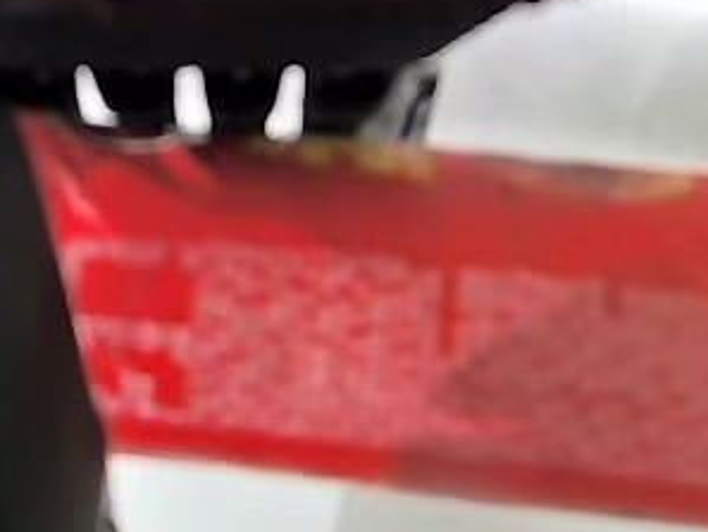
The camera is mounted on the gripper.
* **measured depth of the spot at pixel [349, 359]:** 4.1 in
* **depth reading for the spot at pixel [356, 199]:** 4.0 in
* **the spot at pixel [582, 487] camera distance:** 4.5 in
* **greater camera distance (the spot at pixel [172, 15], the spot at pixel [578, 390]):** The spot at pixel [578, 390]
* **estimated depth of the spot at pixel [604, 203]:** 4.3 in
